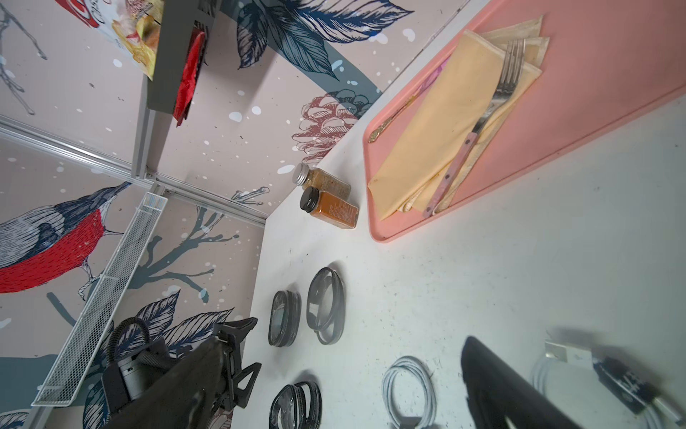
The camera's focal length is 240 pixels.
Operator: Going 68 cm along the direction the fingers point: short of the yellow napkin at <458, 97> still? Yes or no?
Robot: No
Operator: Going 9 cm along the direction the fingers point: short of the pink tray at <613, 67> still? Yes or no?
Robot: Yes
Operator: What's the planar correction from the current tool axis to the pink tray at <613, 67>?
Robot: Right: 0.249 m and up: 0.100 m
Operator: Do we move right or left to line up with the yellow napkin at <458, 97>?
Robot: Right
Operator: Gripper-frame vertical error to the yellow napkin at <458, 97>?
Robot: Up: 0.071 m
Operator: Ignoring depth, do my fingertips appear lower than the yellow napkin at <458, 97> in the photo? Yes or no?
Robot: Yes
